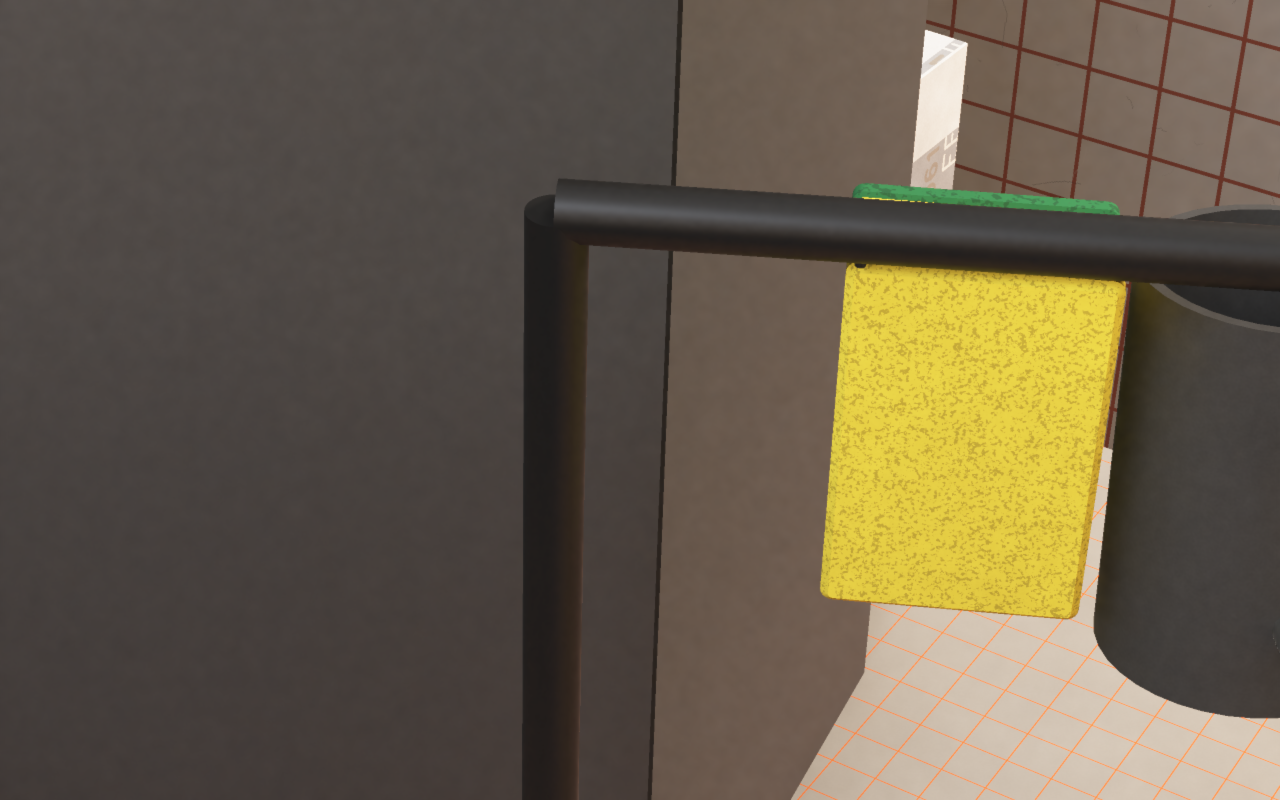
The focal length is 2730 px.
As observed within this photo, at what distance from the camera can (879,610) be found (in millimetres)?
1222

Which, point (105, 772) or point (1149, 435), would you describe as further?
point (105, 772)

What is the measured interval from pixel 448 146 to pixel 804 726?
0.424 metres

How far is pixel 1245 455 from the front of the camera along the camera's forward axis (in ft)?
2.105

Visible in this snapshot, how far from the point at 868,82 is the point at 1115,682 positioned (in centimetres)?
35.0

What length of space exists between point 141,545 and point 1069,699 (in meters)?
0.505

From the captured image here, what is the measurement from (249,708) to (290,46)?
0.747 feet

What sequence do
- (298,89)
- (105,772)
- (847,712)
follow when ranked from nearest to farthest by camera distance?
(298,89)
(105,772)
(847,712)

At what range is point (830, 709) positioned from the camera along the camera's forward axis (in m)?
1.142

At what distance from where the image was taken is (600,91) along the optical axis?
2.479 ft

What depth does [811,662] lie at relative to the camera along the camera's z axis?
1090 millimetres

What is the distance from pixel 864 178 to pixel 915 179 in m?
0.285

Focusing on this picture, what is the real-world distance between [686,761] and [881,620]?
277 mm

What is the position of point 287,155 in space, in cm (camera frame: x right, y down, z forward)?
(-9.6, -6.7, 74.3)

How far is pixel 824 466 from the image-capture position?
103.2 cm

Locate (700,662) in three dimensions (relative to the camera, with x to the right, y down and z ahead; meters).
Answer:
(0.021, 0.091, 0.941)

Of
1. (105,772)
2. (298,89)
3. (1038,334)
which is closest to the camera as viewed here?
(1038,334)

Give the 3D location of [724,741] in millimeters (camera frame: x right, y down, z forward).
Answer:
(31, 125, 996)

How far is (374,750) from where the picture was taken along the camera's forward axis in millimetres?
869

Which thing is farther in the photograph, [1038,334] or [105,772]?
[105,772]

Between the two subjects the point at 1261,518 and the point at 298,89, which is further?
the point at 298,89

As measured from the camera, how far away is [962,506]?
25.85 inches

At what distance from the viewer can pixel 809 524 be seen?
1.033 metres
